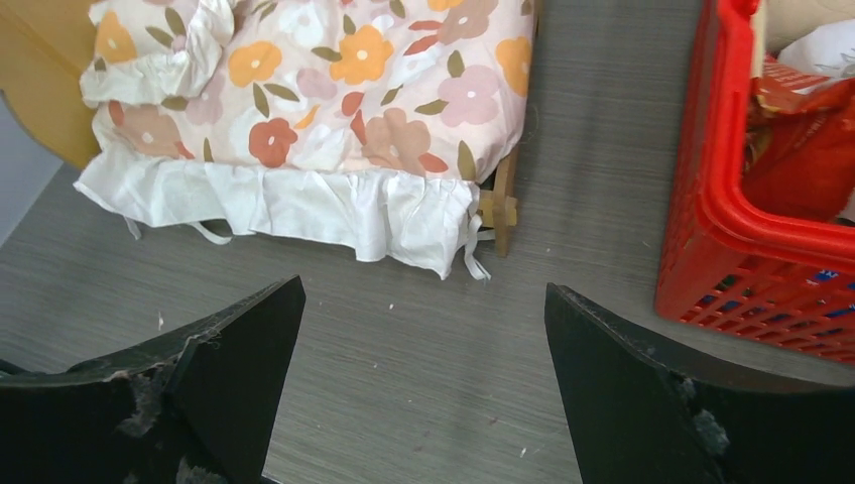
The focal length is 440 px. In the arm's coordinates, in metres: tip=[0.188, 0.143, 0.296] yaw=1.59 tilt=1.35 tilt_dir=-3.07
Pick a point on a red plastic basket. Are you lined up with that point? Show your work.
Red plastic basket: at (746, 277)
Going straight down, the gripper lands at: (495, 399)
Error right in the picture ≈ 0.164 m
Error up in the picture ≈ 0.045 m
Picture right, in the arm's axes = (cos(yaw), sin(yaw)) = (cos(1.59), sin(1.59)) = (-0.019, 1.000)
Picture up, in the arm's axes = (-sin(yaw), cos(yaw)) = (-1.000, -0.019)
Move = error right * picture right + error up * picture up = 0.164 * (-0.019, 1.000) + 0.045 * (-1.000, -0.019) = (-0.048, 0.163) m
Goal = tip + move = (0.188, 0.143) + (-0.048, 0.163) = (0.140, 0.306) m
Distance to move = sqrt((-0.048)^2 + 0.163^2) = 0.170 m
Lined up (within 0.02 m)? 0.170 >= 0.02, so no
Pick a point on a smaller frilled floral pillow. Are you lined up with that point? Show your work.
Smaller frilled floral pillow: at (161, 37)
Going straight down, the gripper lands at: (495, 399)
Error right in the picture ≈ -0.291 m
Error up in the picture ≈ 0.322 m
Picture right, in the arm's axes = (cos(yaw), sin(yaw)) = (cos(1.59), sin(1.59)) = (-0.019, 1.000)
Picture up, in the arm's axes = (-sin(yaw), cos(yaw)) = (-1.000, -0.019)
Move = error right * picture right + error up * picture up = -0.291 * (-0.019, 1.000) + 0.322 * (-1.000, -0.019) = (-0.316, -0.297) m
Goal = tip + move = (0.188, 0.143) + (-0.316, -0.297) = (-0.128, -0.154) m
Distance to move = sqrt((-0.316)^2 + (-0.297)^2) = 0.434 m
Lined up (within 0.02 m)? 0.434 >= 0.02, so no
